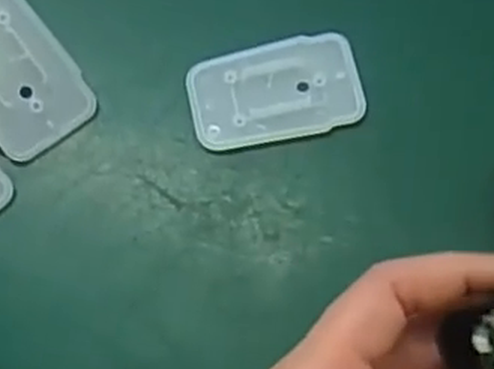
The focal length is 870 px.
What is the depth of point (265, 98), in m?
0.353
